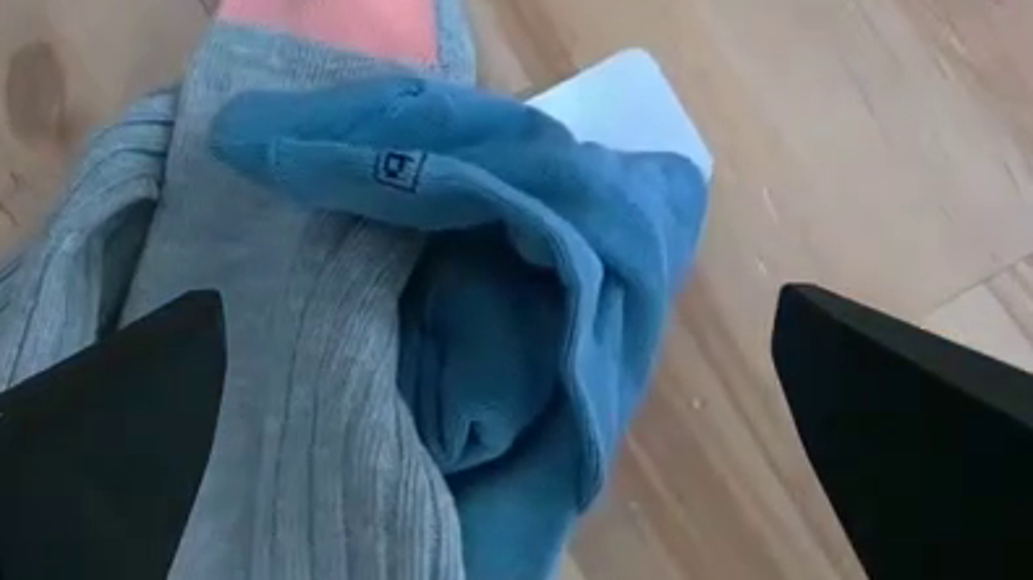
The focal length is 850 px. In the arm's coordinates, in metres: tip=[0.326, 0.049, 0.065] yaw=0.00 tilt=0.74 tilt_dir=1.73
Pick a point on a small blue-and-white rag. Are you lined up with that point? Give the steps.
Small blue-and-white rag: pixel (500, 286)
Going straight down, the gripper lands at: (532, 368)
Error right in the image ≈ -0.005 m
Error up in the image ≈ 0.015 m
Image right, in the arm's axes = (cos(yaw), sin(yaw)) = (cos(0.00), sin(0.00)) = (1.000, 0.000)
Image up, in the arm's axes = (-sin(yaw), cos(yaw)) = (0.000, 1.000)
Move = error right · image right + error up · image up = -0.005 · (1.000, 0.000) + 0.015 · (0.000, 1.000) = (-0.005, 0.015) m
Target = tip + move = (0.326, 0.049) + (-0.005, 0.015) = (0.321, 0.064) m
Length of the move = √((-0.005)² + 0.015²) = 0.016 m
Lined up (within 0.02 m)? 0.016 < 0.02, so yes
